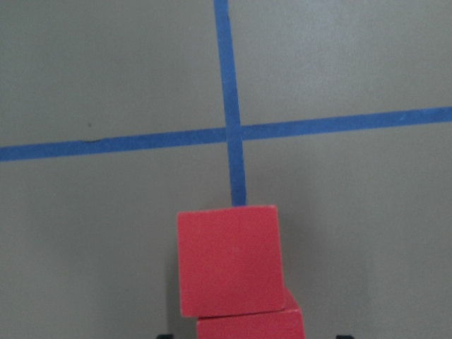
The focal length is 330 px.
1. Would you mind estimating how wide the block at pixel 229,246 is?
My estimate is 1.9 inches.
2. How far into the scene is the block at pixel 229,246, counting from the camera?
Close to 6.3 inches.
